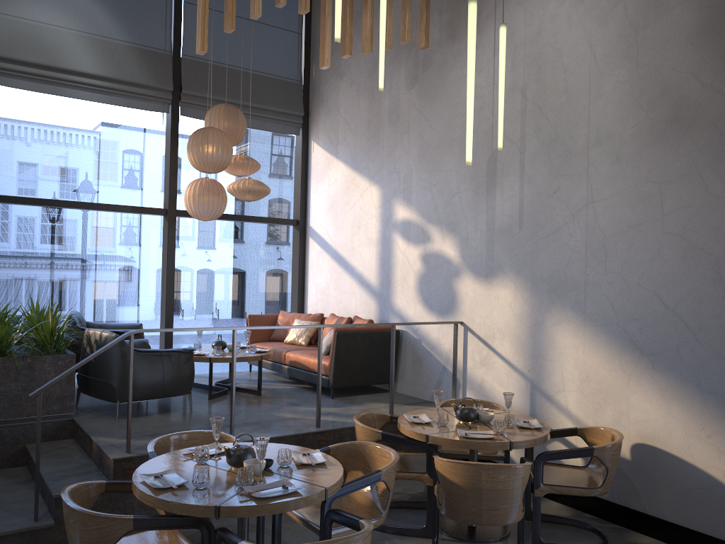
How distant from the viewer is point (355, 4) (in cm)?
783

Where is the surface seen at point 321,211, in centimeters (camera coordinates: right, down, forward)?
(-54, -81, 837)

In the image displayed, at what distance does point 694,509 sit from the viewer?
4237mm

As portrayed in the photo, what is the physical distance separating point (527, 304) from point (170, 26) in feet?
17.9

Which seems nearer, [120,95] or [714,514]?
[714,514]

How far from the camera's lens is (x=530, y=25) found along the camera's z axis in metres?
5.52

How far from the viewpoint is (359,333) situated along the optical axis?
6515mm

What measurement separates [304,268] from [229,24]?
4098mm

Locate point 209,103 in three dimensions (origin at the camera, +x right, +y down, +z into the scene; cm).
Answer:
(-192, -211, 788)

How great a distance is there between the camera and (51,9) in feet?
22.6

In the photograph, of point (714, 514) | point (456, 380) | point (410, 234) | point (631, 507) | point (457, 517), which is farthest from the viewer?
point (410, 234)

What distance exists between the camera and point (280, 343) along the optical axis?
7.90m

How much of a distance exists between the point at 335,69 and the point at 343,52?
2.45 meters

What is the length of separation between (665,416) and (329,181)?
5.09 m

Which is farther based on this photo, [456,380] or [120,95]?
[120,95]

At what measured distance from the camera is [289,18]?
28.1 feet

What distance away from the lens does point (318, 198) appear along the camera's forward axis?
8461mm

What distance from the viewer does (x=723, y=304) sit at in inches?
162

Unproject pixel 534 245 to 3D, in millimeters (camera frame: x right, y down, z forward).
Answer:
(1482, -229, 5421)

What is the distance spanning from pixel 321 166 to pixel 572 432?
5.03 m

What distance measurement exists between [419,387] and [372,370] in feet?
1.72

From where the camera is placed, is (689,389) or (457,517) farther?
(689,389)

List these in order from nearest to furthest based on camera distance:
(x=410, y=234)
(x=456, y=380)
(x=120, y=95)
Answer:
(x=456, y=380) → (x=410, y=234) → (x=120, y=95)
